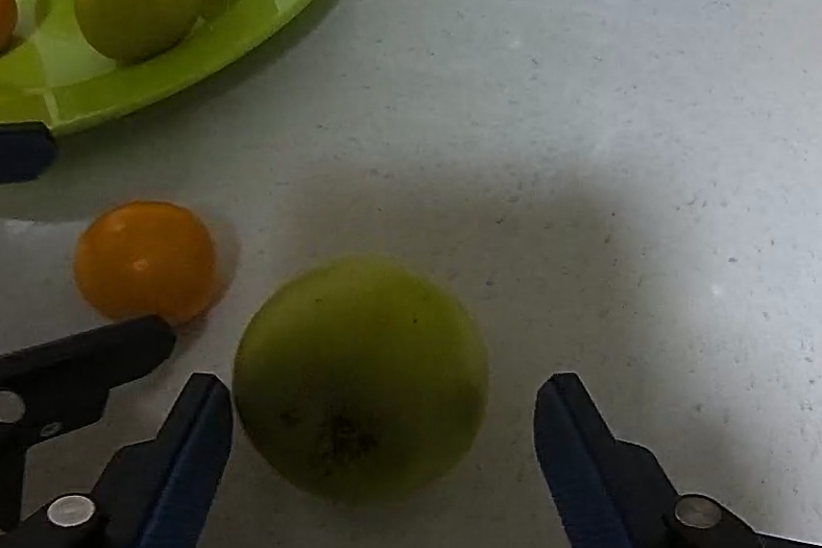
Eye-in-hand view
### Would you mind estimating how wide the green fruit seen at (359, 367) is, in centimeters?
4.7 centimeters

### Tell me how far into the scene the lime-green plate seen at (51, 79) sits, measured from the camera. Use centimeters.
22.4 centimeters

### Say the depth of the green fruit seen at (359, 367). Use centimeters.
10.7 centimeters

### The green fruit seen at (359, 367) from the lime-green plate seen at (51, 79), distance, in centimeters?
18.9 centimeters

